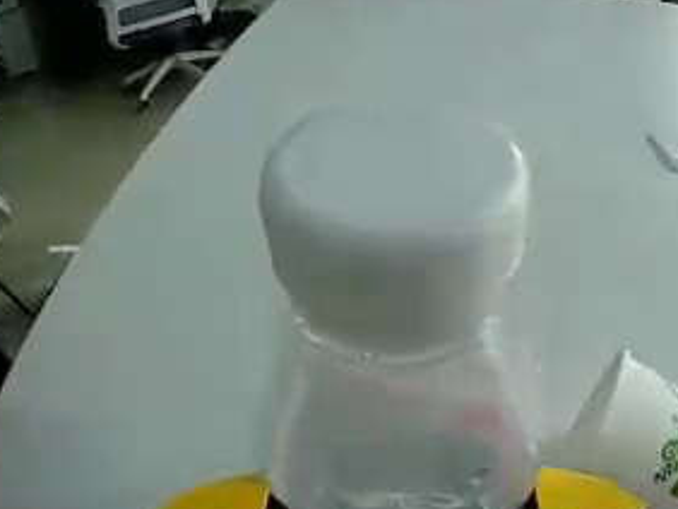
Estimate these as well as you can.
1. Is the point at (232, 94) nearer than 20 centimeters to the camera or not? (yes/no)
No
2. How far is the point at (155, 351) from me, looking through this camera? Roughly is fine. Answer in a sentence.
The picture puts the point at (155, 351) at a depth of 26 centimeters.
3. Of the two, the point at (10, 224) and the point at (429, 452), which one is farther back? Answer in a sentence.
Of the point at (10, 224) and the point at (429, 452), the more distant from the viewpoint is the point at (10, 224).
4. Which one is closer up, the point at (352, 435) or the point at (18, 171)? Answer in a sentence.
Of the point at (352, 435) and the point at (18, 171), the shallower in depth is the point at (352, 435).
